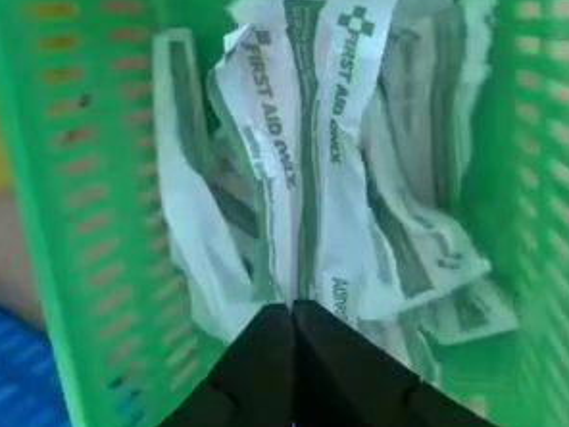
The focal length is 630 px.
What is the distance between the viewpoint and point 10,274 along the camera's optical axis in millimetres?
214

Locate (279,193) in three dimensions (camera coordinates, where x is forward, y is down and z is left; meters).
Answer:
(0.121, -0.004, 0.001)

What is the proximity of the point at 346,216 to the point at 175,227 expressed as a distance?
1.98 inches

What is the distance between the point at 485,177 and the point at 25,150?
0.106 m

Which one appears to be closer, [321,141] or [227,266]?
[321,141]

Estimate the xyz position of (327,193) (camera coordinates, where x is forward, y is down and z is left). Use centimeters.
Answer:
(12.7, -0.4, -0.8)

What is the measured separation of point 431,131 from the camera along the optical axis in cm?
15.0

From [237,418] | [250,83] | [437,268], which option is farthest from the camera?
[437,268]

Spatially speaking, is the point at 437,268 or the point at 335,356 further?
the point at 437,268

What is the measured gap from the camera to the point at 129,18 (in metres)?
0.157

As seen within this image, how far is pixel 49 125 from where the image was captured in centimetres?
13.3

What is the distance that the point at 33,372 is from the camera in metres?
0.193

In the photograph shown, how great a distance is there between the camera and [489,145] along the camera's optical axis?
0.498 feet

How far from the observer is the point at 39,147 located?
13.1 cm

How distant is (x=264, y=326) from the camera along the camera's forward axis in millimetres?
93

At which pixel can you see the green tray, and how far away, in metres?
(41, 158), 0.132 metres

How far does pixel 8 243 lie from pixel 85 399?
0.284ft
